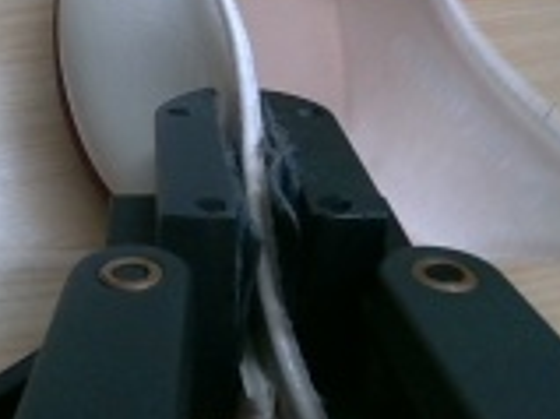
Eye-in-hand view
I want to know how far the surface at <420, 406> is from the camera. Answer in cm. ~7.0 cm
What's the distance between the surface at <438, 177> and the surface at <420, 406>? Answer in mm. ~103 mm
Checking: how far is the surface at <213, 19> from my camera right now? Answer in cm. ~12.0 cm
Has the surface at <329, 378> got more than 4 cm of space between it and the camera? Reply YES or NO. YES
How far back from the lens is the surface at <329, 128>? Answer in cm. ~10.5 cm
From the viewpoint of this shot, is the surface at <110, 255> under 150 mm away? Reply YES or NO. YES
